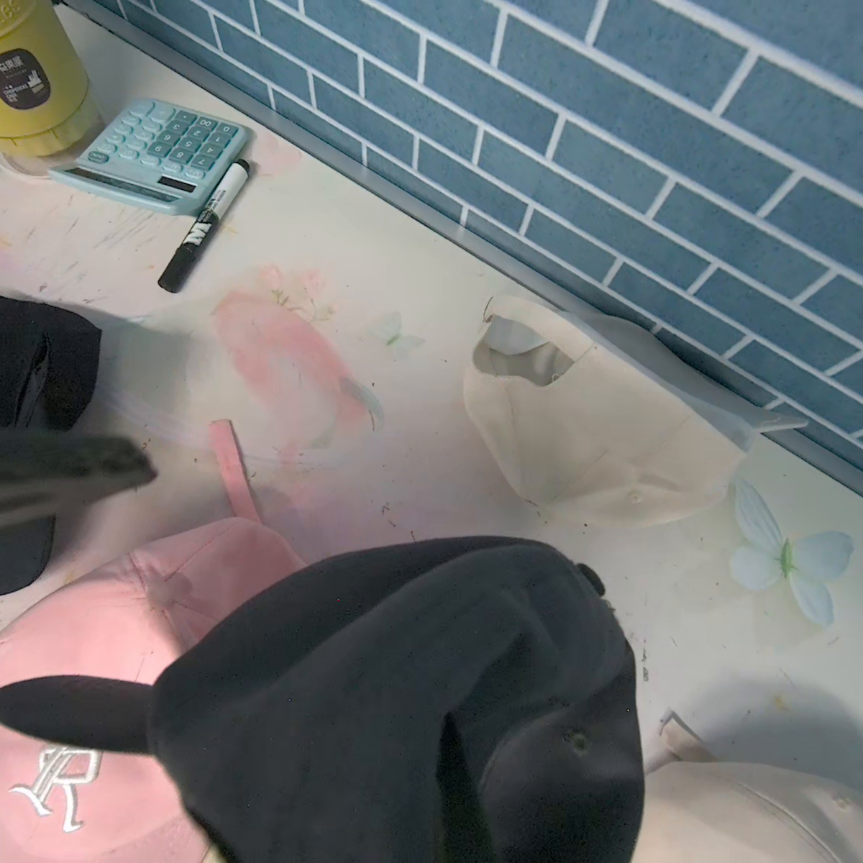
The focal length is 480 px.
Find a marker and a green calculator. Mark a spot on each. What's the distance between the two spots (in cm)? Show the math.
Marker: pixel (177, 271), depth ≈ 44.1 cm
Green calculator: pixel (157, 160), depth ≈ 46.1 cm
Gap across the image ≈ 10.9 cm
Depth gap = 46.1 - 44.1 = 2.0 cm
Distance = √(gap across the image² + depth gap²) = √(10.9² + 2.0²) = 11.1 cm
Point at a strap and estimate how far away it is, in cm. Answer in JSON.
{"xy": [220, 429], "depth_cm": 40.3}
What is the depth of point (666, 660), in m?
0.377
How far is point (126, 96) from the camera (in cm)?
51.4
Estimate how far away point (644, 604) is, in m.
0.389
